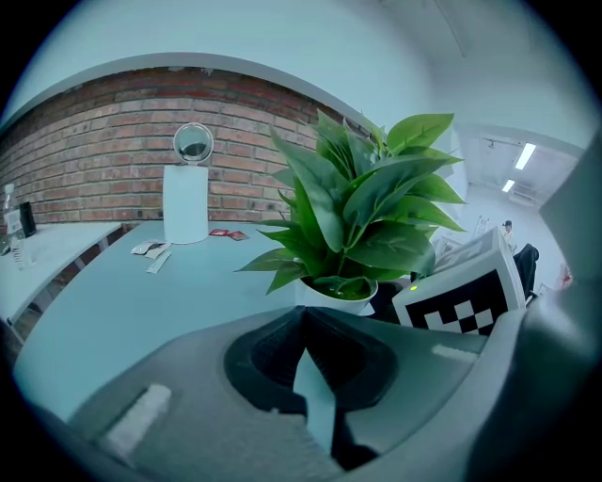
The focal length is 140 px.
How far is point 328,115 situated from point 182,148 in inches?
27.53

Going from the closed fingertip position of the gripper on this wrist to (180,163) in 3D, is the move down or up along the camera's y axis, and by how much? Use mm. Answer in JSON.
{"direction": "up", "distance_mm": 351}

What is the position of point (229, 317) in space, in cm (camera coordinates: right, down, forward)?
(-10.5, 11.3, 17.5)

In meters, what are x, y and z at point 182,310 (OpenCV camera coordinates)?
(-0.177, 0.106, 0.159)

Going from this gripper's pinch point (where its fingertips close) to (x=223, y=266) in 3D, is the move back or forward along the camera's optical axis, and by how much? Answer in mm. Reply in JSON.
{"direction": "forward", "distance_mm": 176}

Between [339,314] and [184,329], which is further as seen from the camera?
[184,329]

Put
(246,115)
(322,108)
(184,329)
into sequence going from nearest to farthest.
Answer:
(184,329) → (246,115) → (322,108)

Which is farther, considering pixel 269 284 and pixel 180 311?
pixel 269 284

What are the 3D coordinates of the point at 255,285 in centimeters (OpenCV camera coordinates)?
(-8.8, 8.8, 25.3)

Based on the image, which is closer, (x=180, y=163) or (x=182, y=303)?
(x=182, y=303)

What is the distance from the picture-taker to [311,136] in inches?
24.80

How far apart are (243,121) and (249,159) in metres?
0.168

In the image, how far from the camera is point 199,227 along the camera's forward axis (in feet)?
1.188

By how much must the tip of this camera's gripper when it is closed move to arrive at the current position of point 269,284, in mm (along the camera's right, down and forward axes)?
(-71, 36, 154)

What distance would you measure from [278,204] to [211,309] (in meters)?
0.578

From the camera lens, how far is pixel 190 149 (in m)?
0.340

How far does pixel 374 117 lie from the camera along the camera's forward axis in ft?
1.985

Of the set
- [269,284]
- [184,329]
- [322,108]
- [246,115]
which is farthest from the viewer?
[322,108]

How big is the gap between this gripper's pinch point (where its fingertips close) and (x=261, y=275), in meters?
0.201

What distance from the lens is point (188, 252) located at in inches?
11.86

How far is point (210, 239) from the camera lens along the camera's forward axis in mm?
394

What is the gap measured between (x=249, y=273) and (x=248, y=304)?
87mm

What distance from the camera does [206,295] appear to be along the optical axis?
7.93 inches

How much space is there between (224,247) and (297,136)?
1.964ft

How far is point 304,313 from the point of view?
9.7cm

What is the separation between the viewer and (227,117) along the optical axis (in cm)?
43.5

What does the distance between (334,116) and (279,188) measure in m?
0.515
